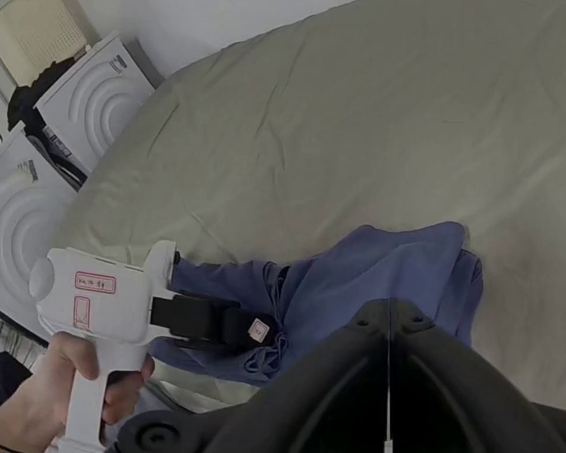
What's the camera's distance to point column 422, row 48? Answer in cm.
approximately 51.3 centimetres

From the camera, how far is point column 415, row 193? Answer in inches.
approximately 14.0 inches

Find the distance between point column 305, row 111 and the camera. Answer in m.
approximately 0.580 metres

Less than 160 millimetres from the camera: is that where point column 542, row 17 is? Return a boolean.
false

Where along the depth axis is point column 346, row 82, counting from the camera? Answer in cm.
approximately 56.8 centimetres

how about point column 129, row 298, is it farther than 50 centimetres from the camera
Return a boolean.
false

